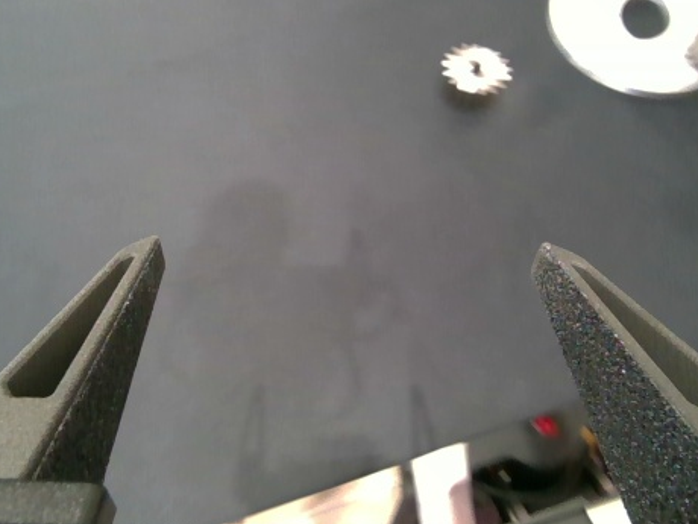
Give your best guess for how wide the gear located at [475, 66] is. (Unit: cm) Tell me briefly. -> A gripper closing on the gear located at [475, 66] needs an opening of about 5 centimetres.
What is the depth value of the gear located at [475, 66] in cm? Tell me briefly. -> The camera sees the gear located at [475, 66] at a depth of 38 centimetres.
